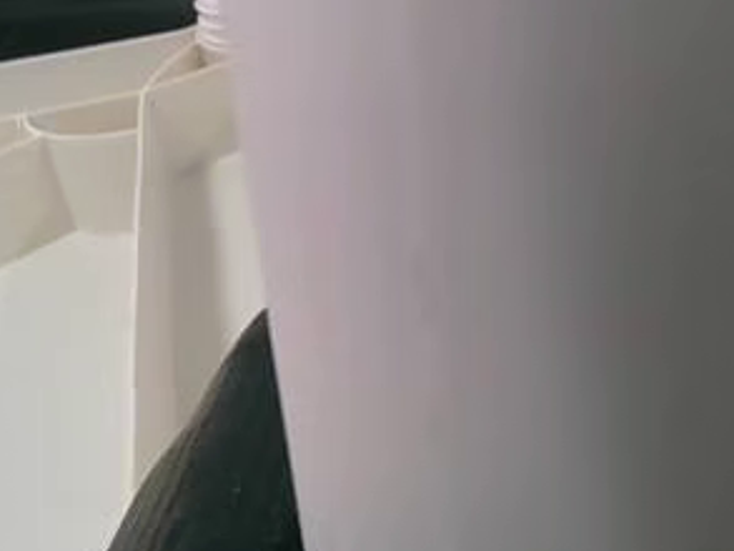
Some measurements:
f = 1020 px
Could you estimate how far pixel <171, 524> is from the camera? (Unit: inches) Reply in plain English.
The camera is separated from pixel <171, 524> by 2.6 inches.

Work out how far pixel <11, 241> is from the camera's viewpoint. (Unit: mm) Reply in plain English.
Looking through the camera, pixel <11, 241> is about 349 millimetres away.

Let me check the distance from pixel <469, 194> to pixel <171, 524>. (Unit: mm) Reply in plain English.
The actual distance between pixel <469, 194> and pixel <171, 524> is close to 31 millimetres.

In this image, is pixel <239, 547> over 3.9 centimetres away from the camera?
Yes.

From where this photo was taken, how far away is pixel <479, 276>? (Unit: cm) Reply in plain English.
Pixel <479, 276> lies at roughly 5.0 centimetres from the camera.

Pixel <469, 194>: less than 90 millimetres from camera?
Yes.

